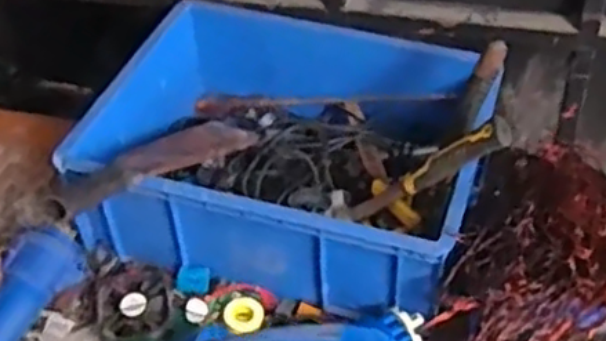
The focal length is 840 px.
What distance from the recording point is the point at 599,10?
1151mm

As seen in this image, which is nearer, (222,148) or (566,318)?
(566,318)

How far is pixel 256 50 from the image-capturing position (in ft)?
4.338

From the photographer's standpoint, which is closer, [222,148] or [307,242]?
[307,242]

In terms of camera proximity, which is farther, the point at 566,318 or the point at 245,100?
the point at 245,100

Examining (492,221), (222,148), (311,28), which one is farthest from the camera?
(311,28)

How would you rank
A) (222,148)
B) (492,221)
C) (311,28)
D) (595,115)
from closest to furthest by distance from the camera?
1. (492,221)
2. (222,148)
3. (311,28)
4. (595,115)

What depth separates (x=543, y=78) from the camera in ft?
4.969

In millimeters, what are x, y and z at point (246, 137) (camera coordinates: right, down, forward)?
(-78, -47, 1207)

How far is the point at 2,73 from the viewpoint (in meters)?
2.218

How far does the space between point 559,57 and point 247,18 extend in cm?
58.1

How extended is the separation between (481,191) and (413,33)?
13.47 inches

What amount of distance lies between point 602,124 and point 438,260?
0.732 metres

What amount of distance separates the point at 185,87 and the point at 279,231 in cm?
38.9

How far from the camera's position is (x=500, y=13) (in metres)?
1.218

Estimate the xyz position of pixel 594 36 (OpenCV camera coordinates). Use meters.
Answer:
(0.422, -0.195, 1.177)

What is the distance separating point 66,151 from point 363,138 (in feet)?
1.297

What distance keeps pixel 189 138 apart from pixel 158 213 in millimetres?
188

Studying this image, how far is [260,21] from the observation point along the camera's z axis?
129.9 centimetres

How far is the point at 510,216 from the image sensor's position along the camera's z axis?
2.927 feet

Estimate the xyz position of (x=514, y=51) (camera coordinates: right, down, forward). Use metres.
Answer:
(0.390, -0.220, 1.521)

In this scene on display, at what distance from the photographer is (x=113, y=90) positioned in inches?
43.80

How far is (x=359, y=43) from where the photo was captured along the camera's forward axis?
1.288 m
